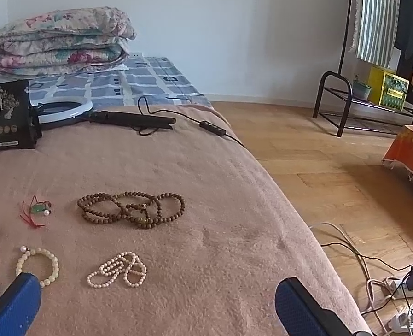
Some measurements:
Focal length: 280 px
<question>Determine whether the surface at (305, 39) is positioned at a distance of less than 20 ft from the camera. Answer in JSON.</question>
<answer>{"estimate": true}</answer>
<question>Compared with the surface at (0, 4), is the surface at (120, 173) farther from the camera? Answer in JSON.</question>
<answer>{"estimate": false}</answer>
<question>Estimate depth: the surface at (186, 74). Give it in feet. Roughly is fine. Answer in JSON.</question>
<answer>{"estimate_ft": 6}</answer>
